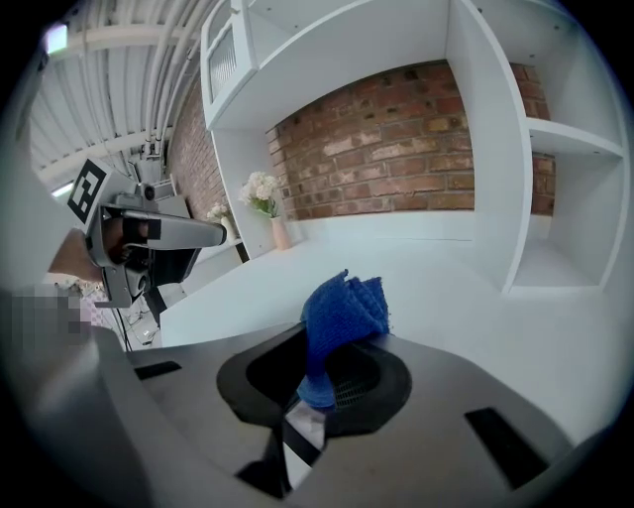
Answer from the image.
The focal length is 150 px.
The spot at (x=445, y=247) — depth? 31.7 centimetres.
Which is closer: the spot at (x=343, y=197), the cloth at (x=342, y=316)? The cloth at (x=342, y=316).
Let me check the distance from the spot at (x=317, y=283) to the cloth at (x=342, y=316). 24.8 centimetres.
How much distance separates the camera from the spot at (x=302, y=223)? 63.6 centimetres.
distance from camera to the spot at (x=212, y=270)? 91.6 centimetres.
